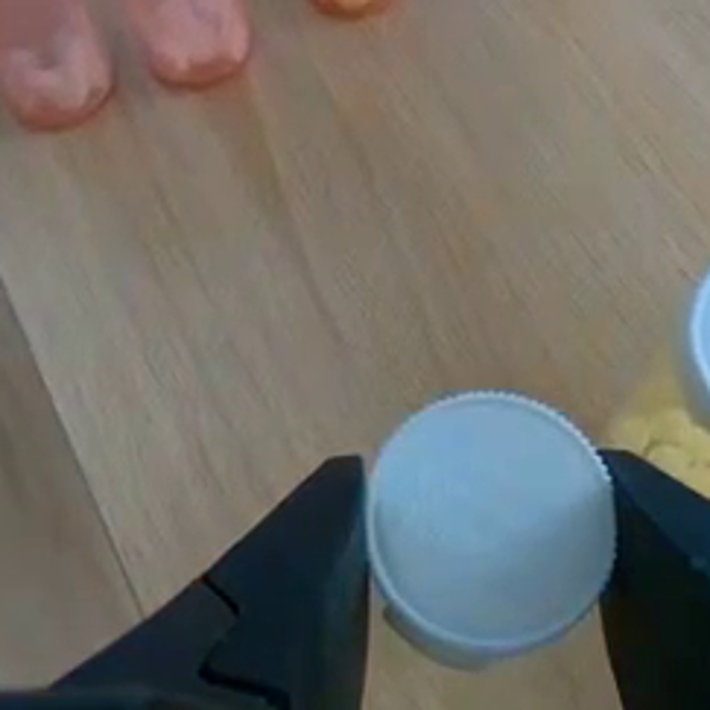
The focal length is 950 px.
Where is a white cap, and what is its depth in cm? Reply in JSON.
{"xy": [486, 486], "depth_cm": 9.6}
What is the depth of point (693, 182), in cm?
18.2
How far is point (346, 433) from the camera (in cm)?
16.2
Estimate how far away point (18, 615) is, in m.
0.288
